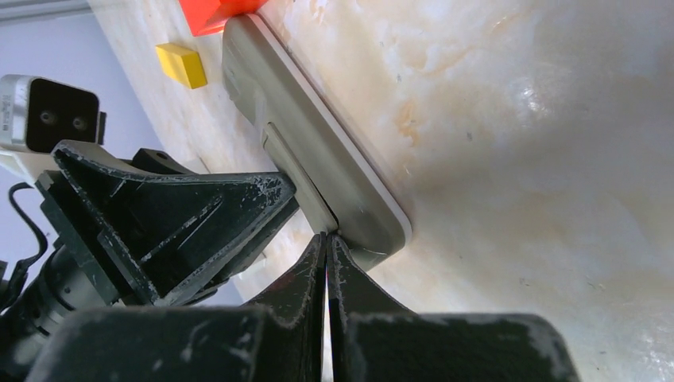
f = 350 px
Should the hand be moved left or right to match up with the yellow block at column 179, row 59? left
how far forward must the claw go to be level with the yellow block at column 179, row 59 approximately 0.162m
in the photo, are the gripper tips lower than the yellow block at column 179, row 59 yes
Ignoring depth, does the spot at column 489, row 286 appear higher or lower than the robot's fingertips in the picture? lower
